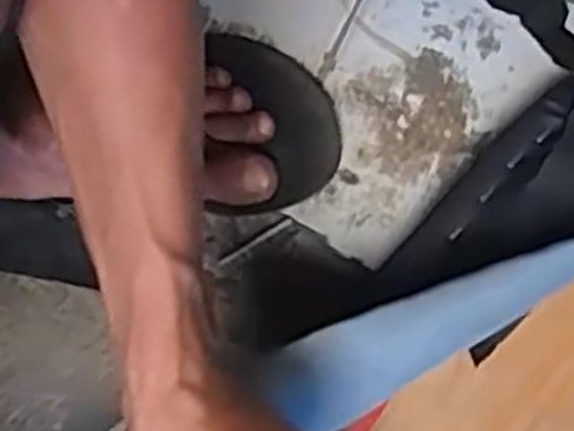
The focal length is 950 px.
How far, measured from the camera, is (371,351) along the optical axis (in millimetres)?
495

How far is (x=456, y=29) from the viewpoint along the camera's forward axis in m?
0.60

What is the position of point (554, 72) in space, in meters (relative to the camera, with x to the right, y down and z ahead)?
(0.168, -0.089, 0.579)

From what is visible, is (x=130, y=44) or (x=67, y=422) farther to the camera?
(x=67, y=422)

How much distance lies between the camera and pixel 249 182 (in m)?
0.57

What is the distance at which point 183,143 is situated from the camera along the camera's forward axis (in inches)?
15.20

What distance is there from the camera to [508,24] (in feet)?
1.97

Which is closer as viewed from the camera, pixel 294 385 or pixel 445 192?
pixel 294 385

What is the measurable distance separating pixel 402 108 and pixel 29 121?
224 mm

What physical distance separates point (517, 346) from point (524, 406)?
0.107ft

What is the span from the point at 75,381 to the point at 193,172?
0.793 feet

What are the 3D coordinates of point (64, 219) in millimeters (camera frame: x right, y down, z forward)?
(-138, 2, 608)

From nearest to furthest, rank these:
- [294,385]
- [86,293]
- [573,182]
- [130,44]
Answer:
[130,44] < [294,385] < [573,182] < [86,293]

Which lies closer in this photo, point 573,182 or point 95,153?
point 95,153

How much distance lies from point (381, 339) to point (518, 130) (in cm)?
16.6

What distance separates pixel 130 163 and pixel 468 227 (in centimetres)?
23.9

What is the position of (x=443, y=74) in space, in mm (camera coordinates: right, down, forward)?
(101, -91, 600)

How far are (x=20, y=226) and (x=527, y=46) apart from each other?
34.0cm

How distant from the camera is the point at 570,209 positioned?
20.87 inches

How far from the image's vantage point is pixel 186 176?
39.2 centimetres

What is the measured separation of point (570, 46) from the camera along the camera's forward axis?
595 millimetres

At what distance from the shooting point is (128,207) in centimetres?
38.2

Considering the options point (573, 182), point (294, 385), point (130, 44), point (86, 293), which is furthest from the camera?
point (86, 293)
